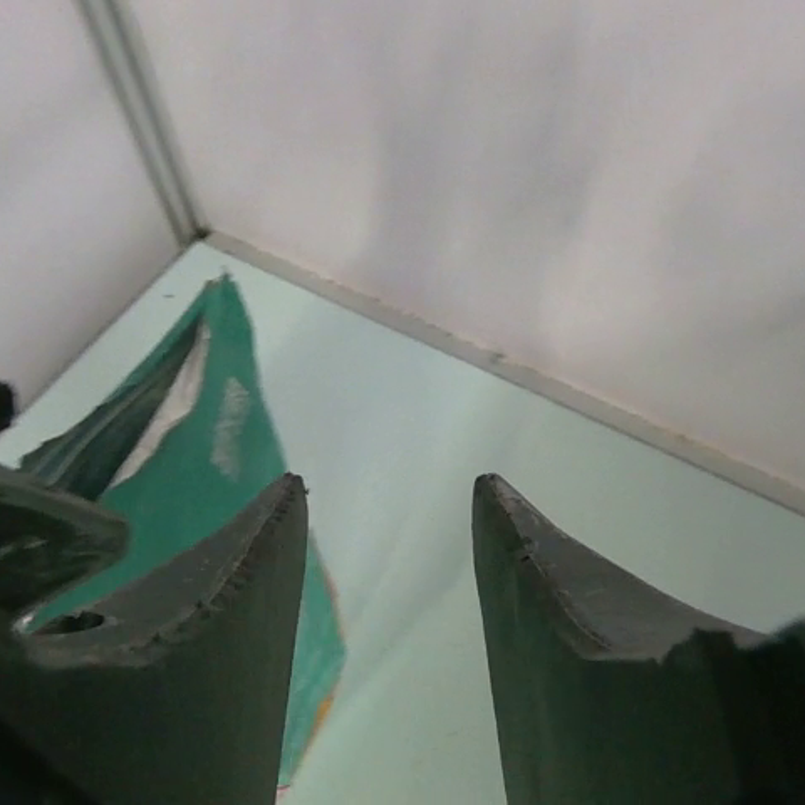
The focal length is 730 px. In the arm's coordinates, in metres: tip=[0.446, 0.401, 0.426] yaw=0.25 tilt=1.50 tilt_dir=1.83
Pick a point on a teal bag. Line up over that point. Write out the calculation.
Teal bag: at (173, 457)
Where the gripper would land: (440, 779)
Offset right in the image ≈ -0.078 m
Offset up in the image ≈ 0.053 m
Image right, in the arm's axes = (cos(yaw), sin(yaw)) = (cos(0.25), sin(0.25)) = (0.969, 0.247)
Image up, in the arm's axes = (-sin(yaw), cos(yaw)) = (-0.247, 0.969)
Move = offset right · image right + offset up · image up = -0.078 · (0.969, 0.247) + 0.053 · (-0.247, 0.969) = (-0.089, 0.032) m
New position = tip + move = (0.446, 0.401) + (-0.089, 0.032) = (0.357, 0.433) m
Length of the move = √((-0.089)² + 0.032²) = 0.095 m
Lined up before moving (within 0.02 m)? 0.095 ≥ 0.02, so no
